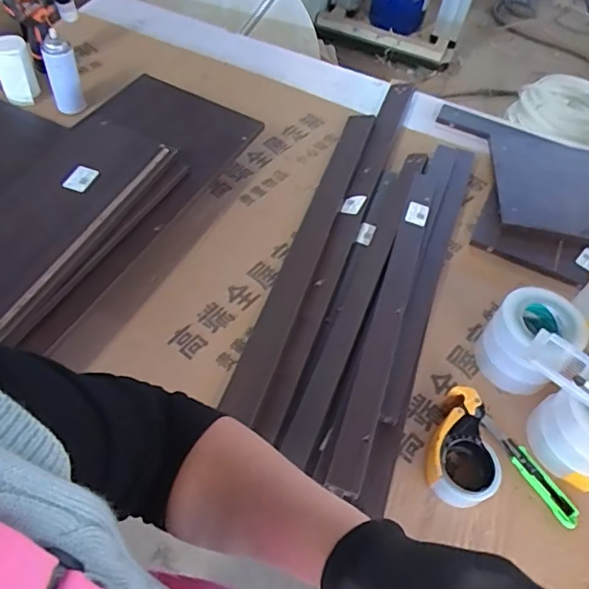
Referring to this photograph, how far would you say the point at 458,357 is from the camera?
960mm

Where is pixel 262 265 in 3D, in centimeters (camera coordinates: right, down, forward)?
(-6.3, -5.8, 103.4)

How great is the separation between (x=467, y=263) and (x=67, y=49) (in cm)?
98.1

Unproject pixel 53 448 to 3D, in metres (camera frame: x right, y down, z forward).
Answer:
(-0.106, 0.068, 0.232)

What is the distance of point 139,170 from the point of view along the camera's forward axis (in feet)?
3.334

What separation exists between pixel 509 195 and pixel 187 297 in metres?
0.753

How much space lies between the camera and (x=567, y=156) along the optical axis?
136.4cm

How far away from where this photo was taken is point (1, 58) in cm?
116.9

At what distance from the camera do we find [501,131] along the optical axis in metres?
1.394

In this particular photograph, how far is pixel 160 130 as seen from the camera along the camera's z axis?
1.217 meters

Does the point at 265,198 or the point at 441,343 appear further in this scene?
the point at 265,198

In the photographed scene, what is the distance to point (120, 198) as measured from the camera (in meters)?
0.942

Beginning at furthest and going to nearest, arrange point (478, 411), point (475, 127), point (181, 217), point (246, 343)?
point (475, 127) → point (181, 217) → point (246, 343) → point (478, 411)

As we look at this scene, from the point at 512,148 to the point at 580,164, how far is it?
17.8cm

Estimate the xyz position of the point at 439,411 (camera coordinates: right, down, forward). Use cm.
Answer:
(24.6, 19.9, 89.1)

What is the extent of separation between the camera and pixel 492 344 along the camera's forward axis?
0.920m

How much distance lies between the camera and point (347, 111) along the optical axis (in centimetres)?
136.2

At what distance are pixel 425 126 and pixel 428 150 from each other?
0.139 m

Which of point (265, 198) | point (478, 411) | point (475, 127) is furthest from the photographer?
point (475, 127)

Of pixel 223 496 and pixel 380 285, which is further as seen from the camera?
pixel 380 285

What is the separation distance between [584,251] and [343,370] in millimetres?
648

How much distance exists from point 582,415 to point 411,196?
541 millimetres

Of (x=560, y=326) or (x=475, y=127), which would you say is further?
(x=475, y=127)
